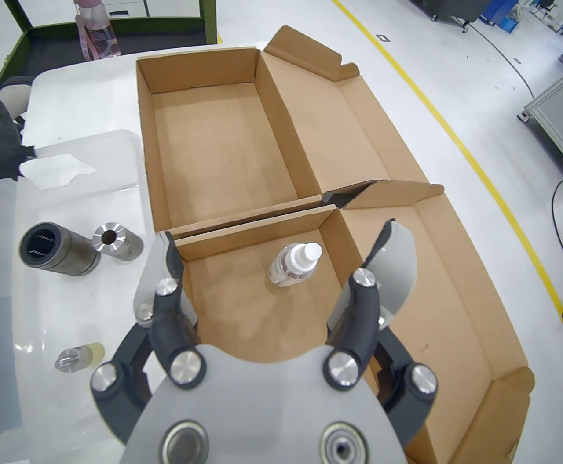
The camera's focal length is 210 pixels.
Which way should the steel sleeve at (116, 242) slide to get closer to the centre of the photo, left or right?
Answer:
right
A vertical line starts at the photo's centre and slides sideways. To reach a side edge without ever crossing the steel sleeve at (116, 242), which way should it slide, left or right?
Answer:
right
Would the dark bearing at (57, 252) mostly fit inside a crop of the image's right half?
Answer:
no
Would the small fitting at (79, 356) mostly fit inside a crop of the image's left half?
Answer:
yes
